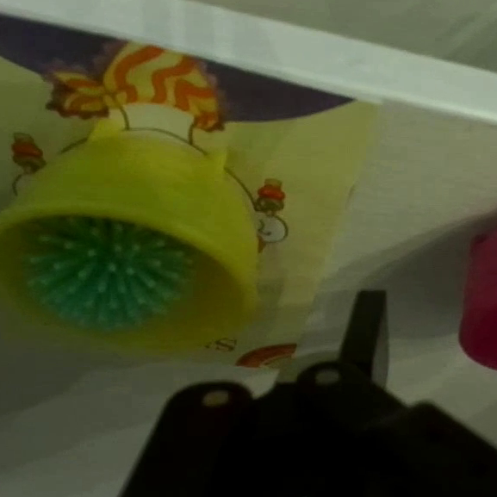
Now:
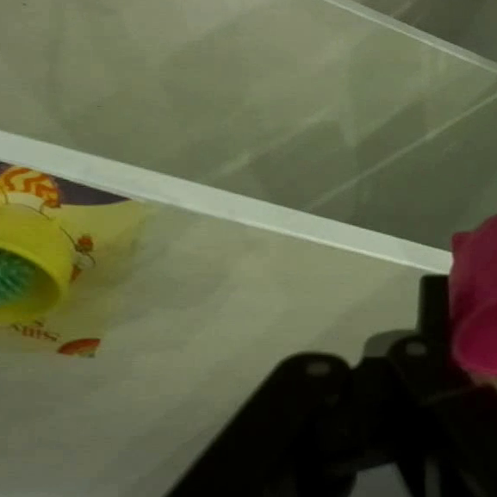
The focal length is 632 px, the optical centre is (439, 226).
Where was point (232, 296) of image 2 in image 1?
out of view
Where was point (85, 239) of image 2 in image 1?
[271, 189]
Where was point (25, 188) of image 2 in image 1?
[156, 93]
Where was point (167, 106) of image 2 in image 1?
[319, 1]
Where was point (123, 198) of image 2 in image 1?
[340, 99]
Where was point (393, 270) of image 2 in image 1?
out of view
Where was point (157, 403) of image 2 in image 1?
hidden
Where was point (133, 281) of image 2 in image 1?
[350, 255]
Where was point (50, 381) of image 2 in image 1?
hidden
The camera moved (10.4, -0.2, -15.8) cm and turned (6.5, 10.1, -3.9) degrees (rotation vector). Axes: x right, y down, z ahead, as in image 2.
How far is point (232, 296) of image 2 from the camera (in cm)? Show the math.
In image 1: out of view, so can't triangulate
Depth by eye ≈ 36.6 cm
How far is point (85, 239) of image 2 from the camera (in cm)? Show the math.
In image 1: (271, 189)
Lens distortion: small
Corrected for the turn = (271, 189) rotated by (-6.5, -10.1, 3.9) degrees = (145, 245)
Shift in x = 145 − 85 = 60 px
Pixels from centre = 145 − 439 = -294 px
Depth = (focal length × move right − pixels from centre × move ahead) / shift = (632 × 10.4 − (-294) × (-15.8)) / 60 = (6572.8 − 4645.2) / 60 = 1927.6 / 60 = 32.1 cm
